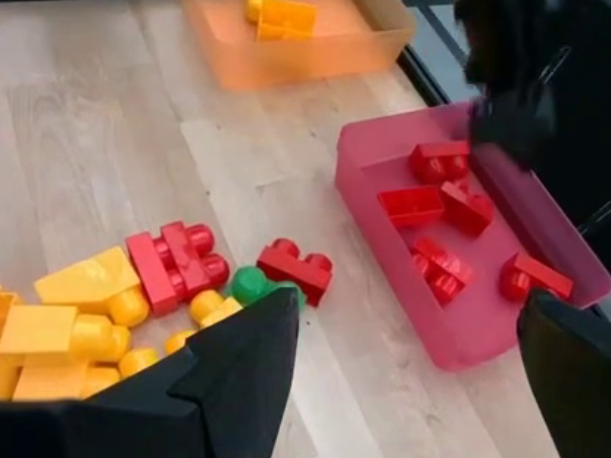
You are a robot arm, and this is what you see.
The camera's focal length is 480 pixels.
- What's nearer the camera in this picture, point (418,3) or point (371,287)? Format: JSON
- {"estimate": "point (371,287)"}
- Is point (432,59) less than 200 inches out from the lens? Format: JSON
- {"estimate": true}
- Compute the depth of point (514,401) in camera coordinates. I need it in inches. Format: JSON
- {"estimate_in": 16.1}
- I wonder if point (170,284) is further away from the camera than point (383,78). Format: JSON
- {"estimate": false}
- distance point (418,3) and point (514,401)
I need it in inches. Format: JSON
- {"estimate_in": 88.1}
